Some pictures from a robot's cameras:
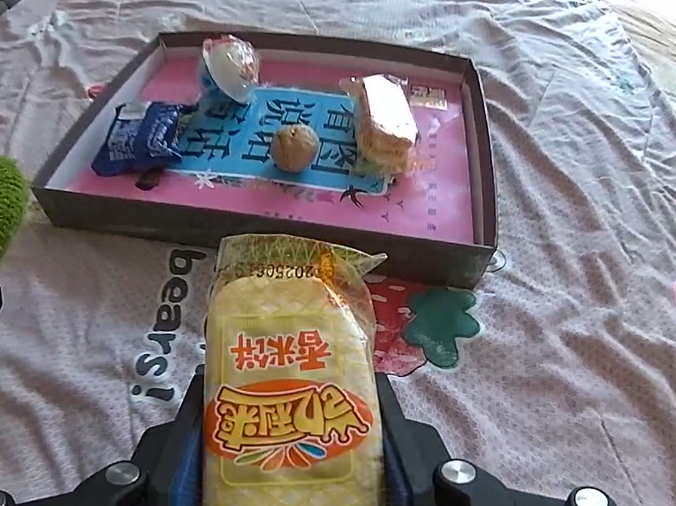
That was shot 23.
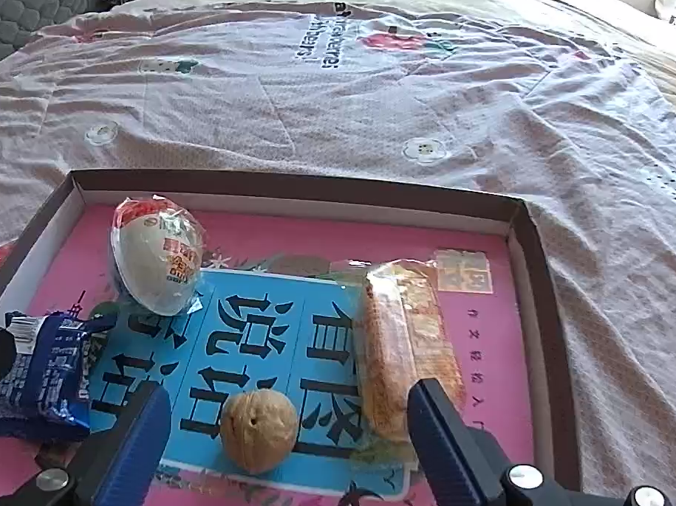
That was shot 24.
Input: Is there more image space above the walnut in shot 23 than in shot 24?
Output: No.
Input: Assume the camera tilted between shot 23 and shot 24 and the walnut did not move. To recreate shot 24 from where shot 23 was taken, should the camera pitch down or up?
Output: Up.
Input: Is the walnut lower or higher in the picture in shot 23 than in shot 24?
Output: Higher.
